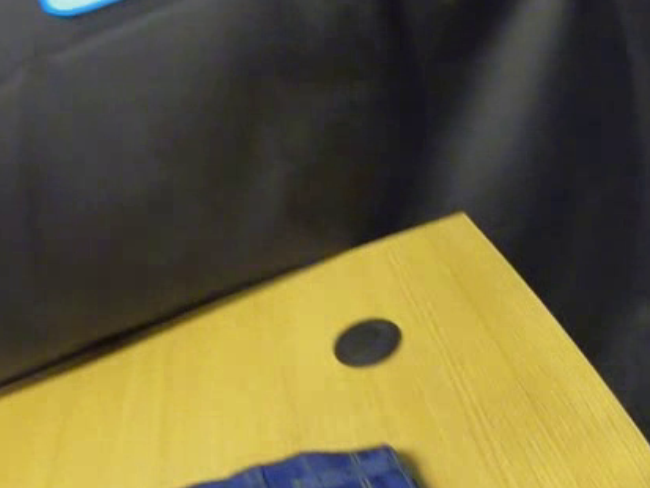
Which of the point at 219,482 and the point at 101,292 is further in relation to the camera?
the point at 101,292

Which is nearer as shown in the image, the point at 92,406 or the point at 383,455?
the point at 383,455

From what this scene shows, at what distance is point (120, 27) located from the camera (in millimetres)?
351

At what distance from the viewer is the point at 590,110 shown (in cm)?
50.0

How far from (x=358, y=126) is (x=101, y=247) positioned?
0.856 feet

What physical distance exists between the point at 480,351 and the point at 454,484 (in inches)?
4.58

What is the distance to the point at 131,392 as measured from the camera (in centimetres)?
42.1

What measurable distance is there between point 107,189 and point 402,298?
0.27 meters

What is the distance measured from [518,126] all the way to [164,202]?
1.174 ft

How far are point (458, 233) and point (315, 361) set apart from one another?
20.5 centimetres

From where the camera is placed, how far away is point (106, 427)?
1.284 ft

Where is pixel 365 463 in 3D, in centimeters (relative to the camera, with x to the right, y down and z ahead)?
(2.2, 13.3, 24.8)

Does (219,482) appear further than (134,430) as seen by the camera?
No

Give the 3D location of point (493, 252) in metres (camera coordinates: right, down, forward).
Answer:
(0.151, 0.005, 0.440)

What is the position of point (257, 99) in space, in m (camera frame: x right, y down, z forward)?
(-0.057, -0.140, 0.412)

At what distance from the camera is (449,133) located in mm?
486

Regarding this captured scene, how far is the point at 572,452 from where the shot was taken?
24.2 cm

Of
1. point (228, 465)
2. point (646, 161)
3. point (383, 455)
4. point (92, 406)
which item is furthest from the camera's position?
point (646, 161)

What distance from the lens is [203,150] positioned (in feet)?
1.37

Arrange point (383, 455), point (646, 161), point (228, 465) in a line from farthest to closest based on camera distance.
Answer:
point (646, 161) → point (228, 465) → point (383, 455)

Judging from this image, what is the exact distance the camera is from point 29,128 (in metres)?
0.37

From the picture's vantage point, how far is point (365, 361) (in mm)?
368

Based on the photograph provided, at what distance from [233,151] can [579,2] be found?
1.318 ft
